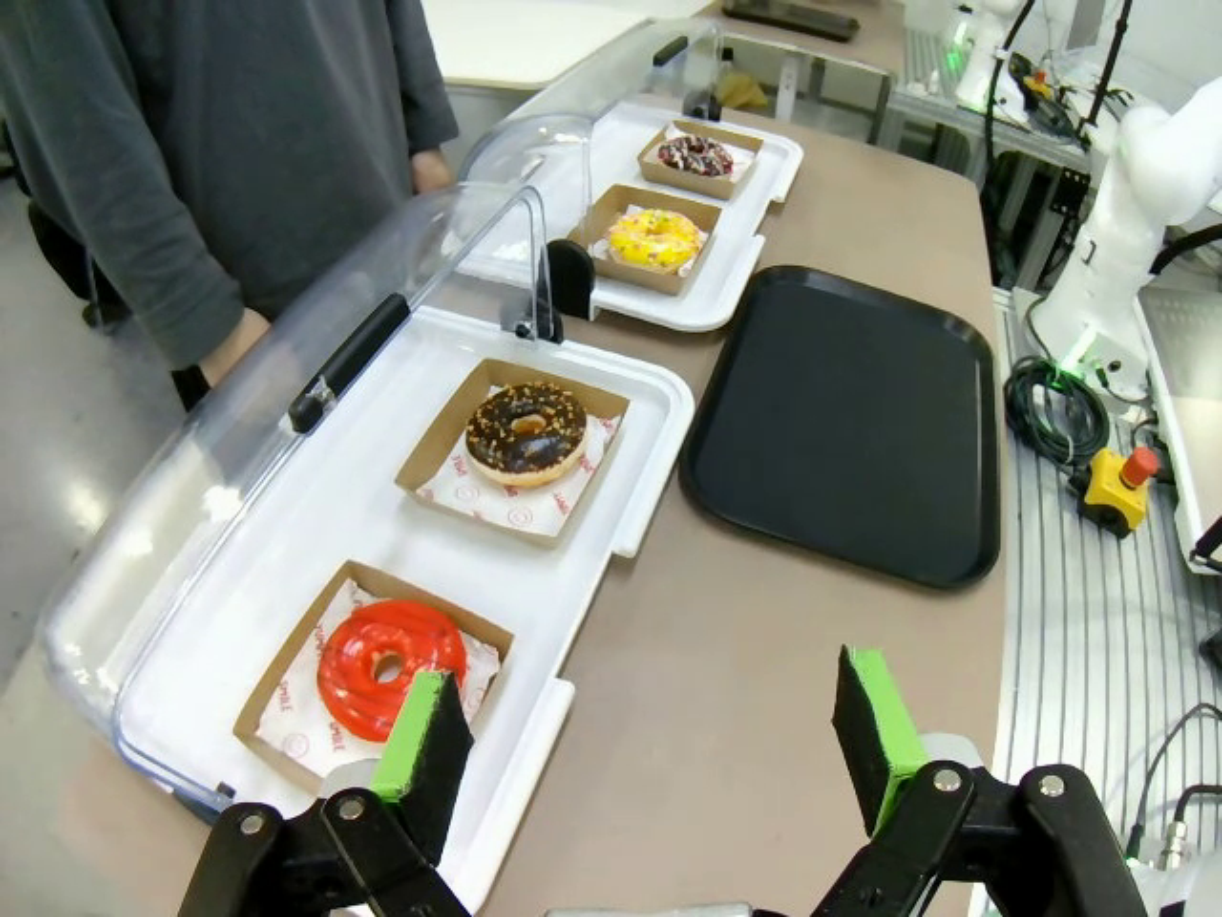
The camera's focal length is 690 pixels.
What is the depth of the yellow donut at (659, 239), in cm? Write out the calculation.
Actual span ≈ 9.7 cm
Edge pixels: (609, 227), (700, 250)
Span in the image = √((700 - 609)² + (250 - 227)²) = 94 px
Depth = focal length × actual span / span in the image = 690 × 9.7 / 94 = 71.2 cm
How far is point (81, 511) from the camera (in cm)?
147.5
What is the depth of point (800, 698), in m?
0.42
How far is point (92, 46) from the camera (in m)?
0.34
